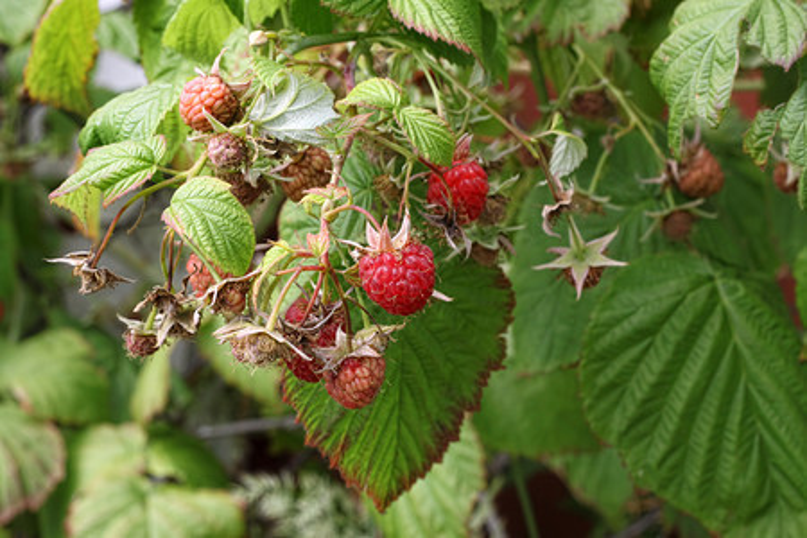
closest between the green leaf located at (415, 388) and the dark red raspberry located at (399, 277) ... the dark red raspberry
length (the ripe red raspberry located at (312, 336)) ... 2.0 centimeters
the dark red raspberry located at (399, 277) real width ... 1.7 centimeters
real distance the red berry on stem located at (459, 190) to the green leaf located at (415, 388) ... 7.4 centimeters
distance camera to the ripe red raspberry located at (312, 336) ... 33.7 centimeters
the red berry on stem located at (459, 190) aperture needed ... 1.7 centimeters
